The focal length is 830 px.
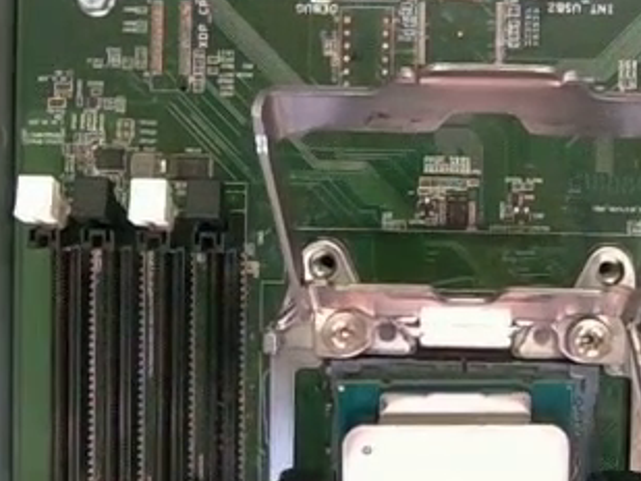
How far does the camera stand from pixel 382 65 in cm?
15.9

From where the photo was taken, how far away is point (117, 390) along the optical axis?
169mm

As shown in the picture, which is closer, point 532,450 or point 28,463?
point 532,450

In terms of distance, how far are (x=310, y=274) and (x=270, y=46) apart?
4.5 cm

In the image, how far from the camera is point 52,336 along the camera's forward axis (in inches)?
6.70

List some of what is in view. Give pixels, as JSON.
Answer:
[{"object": "cpu cover", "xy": [492, 94]}]

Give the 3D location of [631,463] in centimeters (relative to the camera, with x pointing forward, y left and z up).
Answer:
(15.7, -6.0, -4.3)

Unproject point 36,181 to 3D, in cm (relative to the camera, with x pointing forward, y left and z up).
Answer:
(15.2, 5.0, 1.1)

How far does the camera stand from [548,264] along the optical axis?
15.8 centimetres

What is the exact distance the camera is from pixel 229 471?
16.9 cm

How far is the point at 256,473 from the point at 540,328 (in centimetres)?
6.3

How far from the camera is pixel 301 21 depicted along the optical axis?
0.161 metres

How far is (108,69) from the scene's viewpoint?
0.547 ft

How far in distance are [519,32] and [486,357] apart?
2.50 inches

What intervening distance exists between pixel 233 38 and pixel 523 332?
80 millimetres

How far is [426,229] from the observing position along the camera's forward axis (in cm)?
16.1
